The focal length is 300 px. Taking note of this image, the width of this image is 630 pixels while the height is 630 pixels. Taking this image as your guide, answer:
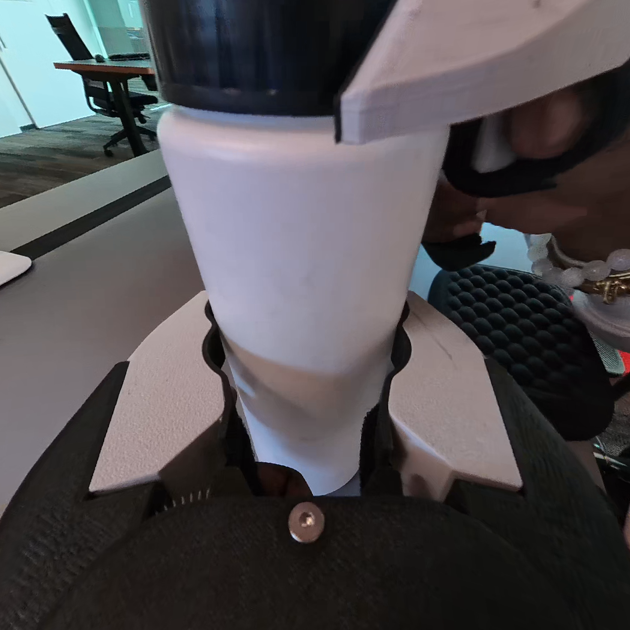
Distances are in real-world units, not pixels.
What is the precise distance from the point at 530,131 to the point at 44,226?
1.849ft

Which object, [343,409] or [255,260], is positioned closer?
[255,260]

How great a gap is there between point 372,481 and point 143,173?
70.4 cm

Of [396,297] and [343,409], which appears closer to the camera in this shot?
[396,297]

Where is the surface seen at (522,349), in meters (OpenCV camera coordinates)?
(0.158, 0.026, 0.234)

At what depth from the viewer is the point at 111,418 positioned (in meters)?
0.070

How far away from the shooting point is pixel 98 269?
34.4 centimetres

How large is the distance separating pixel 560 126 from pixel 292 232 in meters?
0.064

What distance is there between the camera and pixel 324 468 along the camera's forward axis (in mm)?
140

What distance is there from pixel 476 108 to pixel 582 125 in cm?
4.3

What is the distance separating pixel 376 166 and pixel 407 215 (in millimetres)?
17

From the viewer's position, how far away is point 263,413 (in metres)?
0.116

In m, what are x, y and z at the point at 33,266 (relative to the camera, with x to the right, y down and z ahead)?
(-0.329, -0.056, 0.347)

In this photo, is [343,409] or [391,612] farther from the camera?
[343,409]

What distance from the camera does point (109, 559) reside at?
0.045 metres

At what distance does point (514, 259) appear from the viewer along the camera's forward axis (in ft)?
1.195

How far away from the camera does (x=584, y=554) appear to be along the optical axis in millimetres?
50

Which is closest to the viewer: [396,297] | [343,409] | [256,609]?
[256,609]

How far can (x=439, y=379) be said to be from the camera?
82mm

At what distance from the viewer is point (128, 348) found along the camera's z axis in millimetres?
258

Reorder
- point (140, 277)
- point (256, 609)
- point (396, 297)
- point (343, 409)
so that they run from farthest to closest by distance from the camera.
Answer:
point (140, 277)
point (343, 409)
point (396, 297)
point (256, 609)

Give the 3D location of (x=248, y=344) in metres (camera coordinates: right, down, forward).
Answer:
(-0.020, 0.009, 0.092)

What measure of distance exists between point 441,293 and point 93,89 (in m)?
3.764
